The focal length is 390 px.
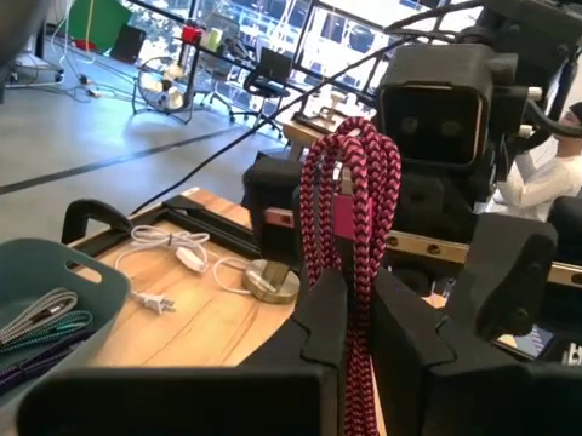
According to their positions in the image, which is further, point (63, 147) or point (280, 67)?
point (280, 67)

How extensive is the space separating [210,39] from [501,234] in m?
4.755

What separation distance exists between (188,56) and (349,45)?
5.868ft

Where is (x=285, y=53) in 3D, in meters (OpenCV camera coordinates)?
(-0.052, -1.780, 4.278)

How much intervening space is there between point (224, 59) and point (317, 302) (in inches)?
187.60

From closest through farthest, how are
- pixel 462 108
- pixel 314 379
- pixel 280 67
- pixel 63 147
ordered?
pixel 314 379 → pixel 462 108 → pixel 63 147 → pixel 280 67

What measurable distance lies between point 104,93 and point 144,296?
4.444m

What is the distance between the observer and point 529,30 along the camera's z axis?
192 millimetres

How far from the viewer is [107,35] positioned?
15.879ft

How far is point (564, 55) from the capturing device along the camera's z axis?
0.626 feet

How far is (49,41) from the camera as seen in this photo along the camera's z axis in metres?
4.646

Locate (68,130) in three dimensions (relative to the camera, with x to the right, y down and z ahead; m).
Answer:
(-1.763, -0.699, 3.256)

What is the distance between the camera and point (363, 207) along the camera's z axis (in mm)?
94

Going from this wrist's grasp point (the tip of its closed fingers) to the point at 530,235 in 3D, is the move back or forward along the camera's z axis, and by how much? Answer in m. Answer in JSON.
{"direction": "forward", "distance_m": 0.041}

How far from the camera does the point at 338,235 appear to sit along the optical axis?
10.1cm

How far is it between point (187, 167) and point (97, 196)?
3.190ft

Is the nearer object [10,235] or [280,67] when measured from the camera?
[10,235]

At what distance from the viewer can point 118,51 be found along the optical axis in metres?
4.889

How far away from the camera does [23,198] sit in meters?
2.258

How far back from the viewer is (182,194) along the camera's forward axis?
2.770ft

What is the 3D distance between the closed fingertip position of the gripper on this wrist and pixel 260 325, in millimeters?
495

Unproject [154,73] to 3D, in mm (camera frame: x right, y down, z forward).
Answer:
(-1494, -1597, 4451)

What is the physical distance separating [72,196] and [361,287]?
8.806 ft

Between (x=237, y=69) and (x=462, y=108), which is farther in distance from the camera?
(x=237, y=69)

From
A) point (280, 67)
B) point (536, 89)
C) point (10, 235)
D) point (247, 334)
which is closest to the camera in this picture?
point (536, 89)

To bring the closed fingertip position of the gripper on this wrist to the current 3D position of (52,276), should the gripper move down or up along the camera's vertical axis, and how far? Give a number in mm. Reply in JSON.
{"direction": "down", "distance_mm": 48}

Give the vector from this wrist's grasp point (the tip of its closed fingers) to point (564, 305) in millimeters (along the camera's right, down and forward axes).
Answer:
(101, 18, 54)
